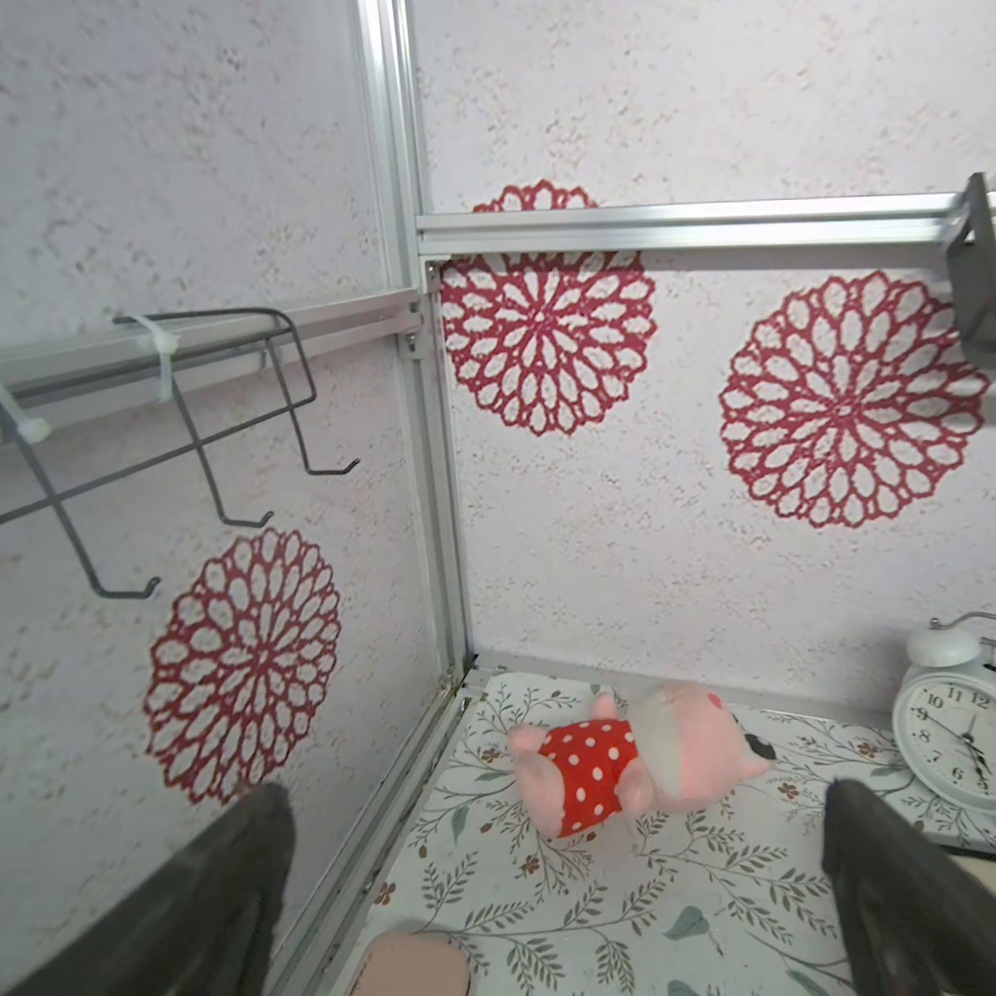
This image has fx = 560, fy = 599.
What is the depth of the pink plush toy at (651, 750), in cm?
43.0
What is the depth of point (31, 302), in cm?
24.4
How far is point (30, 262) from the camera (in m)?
0.24
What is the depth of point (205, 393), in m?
0.33
